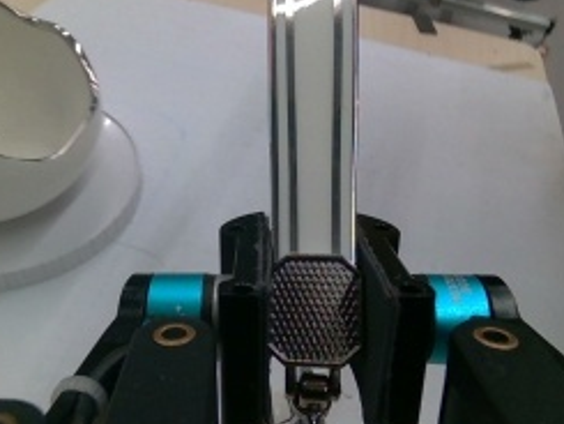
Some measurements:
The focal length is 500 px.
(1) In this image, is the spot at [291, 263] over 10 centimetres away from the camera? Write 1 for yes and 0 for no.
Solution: 0
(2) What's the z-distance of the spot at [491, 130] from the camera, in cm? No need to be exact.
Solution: Somewhere near 44 centimetres.
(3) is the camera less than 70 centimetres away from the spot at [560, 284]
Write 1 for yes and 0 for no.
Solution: 1
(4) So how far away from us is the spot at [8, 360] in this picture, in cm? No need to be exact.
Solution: The camera is 24 centimetres from the spot at [8, 360].
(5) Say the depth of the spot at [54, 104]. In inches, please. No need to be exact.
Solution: Roughly 12 inches.
